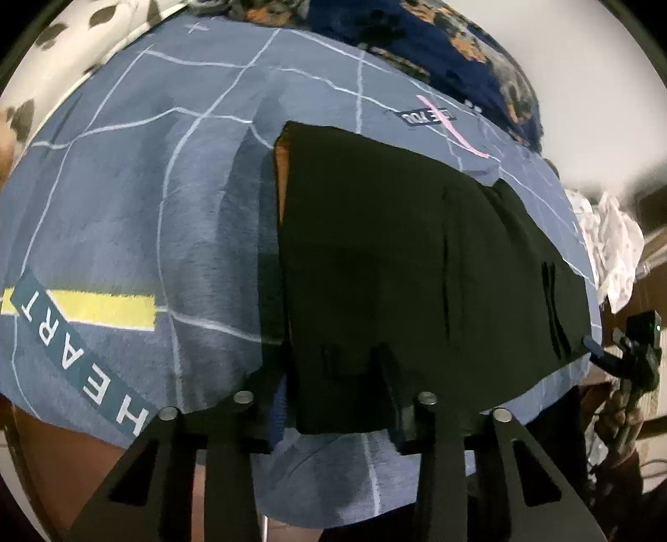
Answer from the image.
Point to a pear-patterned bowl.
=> Pear-patterned bowl not visible
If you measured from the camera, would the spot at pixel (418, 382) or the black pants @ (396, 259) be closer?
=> The spot at pixel (418, 382)
